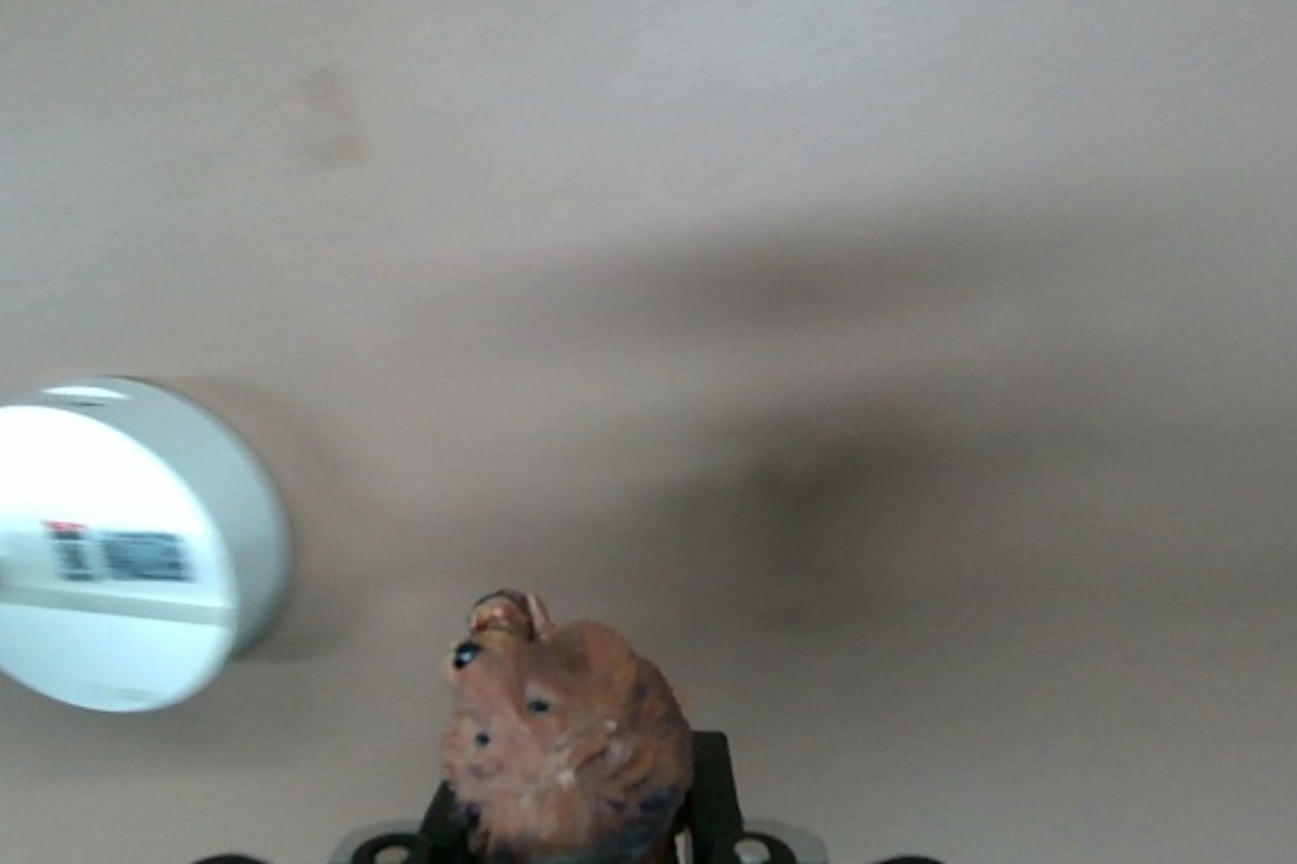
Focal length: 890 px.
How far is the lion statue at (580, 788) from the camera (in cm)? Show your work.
Real span ≈ 3.4 cm
Edge pixels: (450, 788), (689, 788)
Apparent span = 689 - 450 = 239 px
Distance from the camera = focal length × real span / apparent span = 890 × 3.4 / 239 = 12.7 cm
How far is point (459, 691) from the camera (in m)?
0.12
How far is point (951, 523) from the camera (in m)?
0.29
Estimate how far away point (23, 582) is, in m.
0.31
